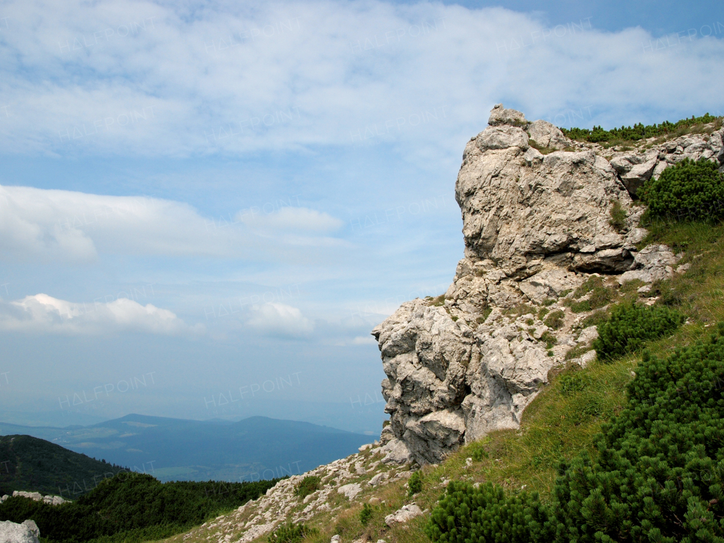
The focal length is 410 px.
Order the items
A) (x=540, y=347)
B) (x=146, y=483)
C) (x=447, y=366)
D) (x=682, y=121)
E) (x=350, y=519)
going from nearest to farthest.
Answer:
(x=350, y=519) → (x=540, y=347) → (x=447, y=366) → (x=682, y=121) → (x=146, y=483)

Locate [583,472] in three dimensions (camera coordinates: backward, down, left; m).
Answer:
(-6.08, 2.94, -3.23)

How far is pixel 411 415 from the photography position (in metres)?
22.9

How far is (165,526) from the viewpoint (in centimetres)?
3652

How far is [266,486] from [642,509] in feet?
147

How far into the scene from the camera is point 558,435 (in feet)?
34.7

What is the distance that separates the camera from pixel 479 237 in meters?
23.0

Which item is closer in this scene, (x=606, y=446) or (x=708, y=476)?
(x=708, y=476)

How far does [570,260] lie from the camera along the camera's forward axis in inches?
825

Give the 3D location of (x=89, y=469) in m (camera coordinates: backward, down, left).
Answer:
(-74.41, 37.29, 51.19)

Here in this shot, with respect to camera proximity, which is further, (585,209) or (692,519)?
(585,209)

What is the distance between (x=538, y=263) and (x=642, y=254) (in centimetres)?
444

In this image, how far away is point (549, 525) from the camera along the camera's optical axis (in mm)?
6132

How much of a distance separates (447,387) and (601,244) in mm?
10152

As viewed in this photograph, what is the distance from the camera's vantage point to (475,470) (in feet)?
37.1

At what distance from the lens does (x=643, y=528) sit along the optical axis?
5.16 meters

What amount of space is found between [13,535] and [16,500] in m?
18.1

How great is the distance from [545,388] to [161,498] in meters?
42.3

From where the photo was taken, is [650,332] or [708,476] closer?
[708,476]

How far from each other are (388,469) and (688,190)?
21.2 metres

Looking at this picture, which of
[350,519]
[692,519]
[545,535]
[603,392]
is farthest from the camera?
[350,519]

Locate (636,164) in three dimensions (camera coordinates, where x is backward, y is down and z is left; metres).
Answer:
(-21.80, -5.56, -14.26)

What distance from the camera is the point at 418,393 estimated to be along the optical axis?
21.9 metres
